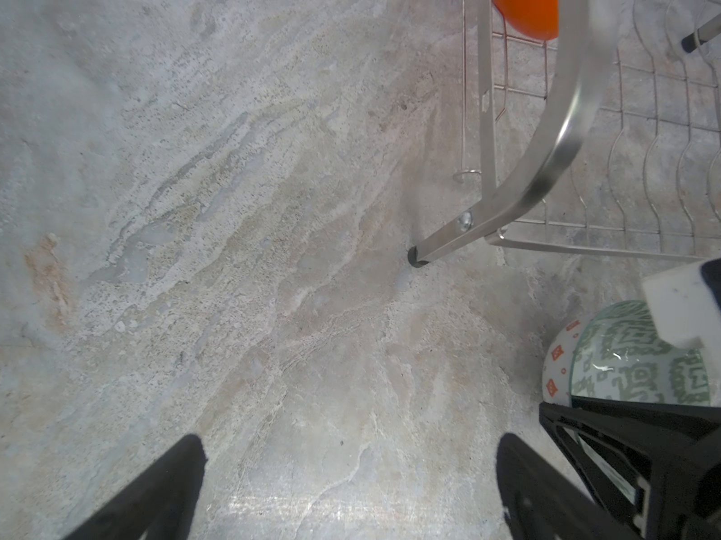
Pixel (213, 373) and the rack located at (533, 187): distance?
20.3 cm
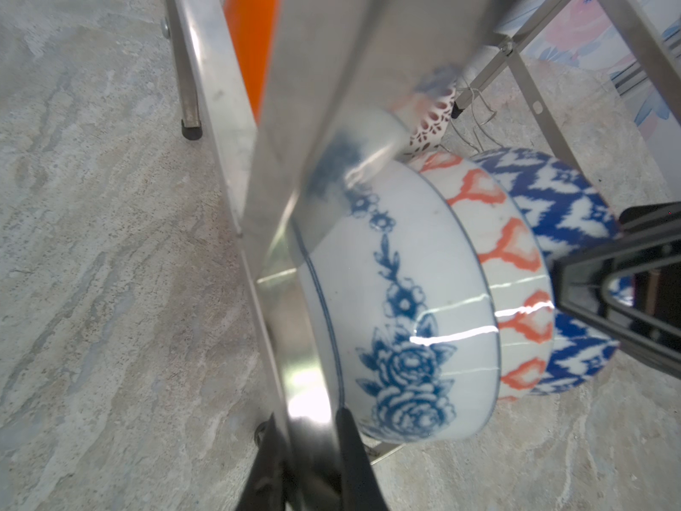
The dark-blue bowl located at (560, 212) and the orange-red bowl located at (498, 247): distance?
3.7 cm
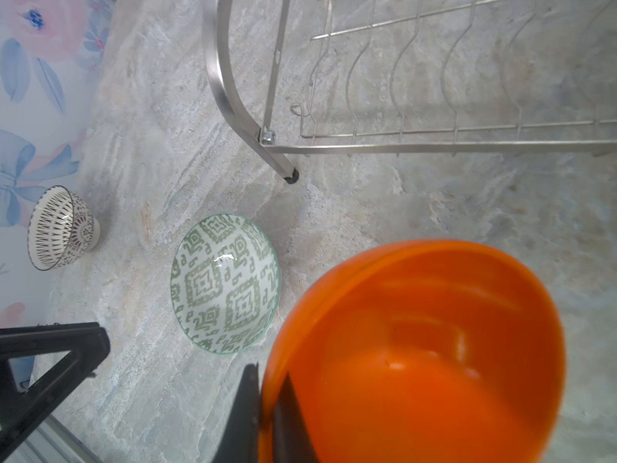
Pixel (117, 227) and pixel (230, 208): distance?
20.1 cm
